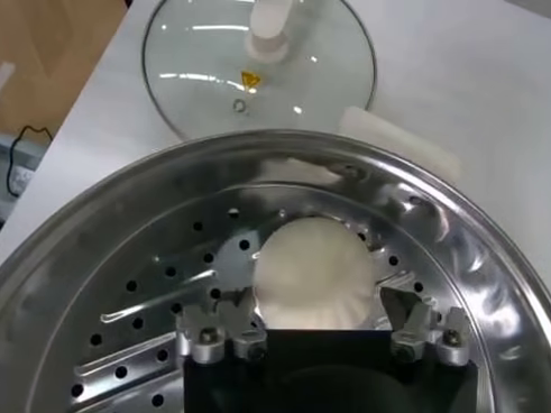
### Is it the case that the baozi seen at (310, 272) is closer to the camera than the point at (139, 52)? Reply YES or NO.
YES.

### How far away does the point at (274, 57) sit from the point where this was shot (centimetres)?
43.3

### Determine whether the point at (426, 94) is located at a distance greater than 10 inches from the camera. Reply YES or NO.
YES.

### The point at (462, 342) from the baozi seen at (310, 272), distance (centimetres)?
8.3

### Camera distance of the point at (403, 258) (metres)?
0.247

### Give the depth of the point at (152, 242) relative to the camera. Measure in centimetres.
24.0

